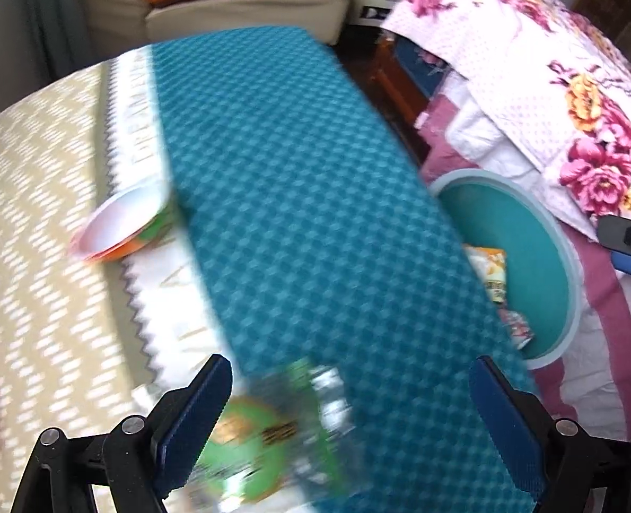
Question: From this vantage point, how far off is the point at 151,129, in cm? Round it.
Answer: 23 cm

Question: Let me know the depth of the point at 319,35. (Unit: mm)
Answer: 950 mm

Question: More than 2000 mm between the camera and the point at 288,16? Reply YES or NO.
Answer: NO

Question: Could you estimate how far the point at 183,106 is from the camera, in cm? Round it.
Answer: 25 cm

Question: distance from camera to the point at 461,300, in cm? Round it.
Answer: 21 cm

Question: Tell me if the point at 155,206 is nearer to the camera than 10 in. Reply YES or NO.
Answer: YES

